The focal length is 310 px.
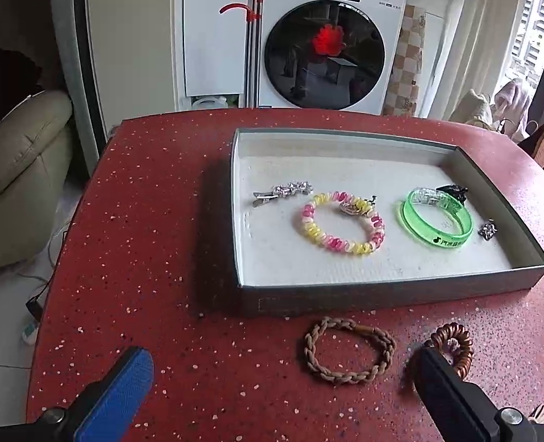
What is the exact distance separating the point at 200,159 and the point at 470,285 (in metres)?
0.303

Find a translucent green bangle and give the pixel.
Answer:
(435,217)

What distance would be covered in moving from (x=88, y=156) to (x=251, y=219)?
3.271 ft

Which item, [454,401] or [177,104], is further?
[177,104]

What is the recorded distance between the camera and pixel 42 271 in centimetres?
85.1

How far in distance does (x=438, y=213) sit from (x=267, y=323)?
0.215 meters

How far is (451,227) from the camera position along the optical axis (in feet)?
0.926

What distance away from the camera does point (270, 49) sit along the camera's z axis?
43.05 inches

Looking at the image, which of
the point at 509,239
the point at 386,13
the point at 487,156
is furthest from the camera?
the point at 386,13

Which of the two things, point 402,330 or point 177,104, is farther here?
point 177,104

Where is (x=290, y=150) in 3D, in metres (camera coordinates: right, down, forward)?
(0.021, -0.081, 0.353)

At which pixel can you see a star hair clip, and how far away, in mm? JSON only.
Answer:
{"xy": [281, 191], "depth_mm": 294}

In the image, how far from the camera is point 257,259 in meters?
0.242

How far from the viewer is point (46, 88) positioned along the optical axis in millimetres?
882

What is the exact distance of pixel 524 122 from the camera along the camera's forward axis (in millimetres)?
776

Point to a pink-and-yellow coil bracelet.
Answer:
(343, 222)

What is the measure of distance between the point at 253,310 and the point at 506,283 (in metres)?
0.217

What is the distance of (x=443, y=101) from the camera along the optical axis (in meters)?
1.165

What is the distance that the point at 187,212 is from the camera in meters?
0.285

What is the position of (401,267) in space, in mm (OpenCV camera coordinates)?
(107, 36, 242)
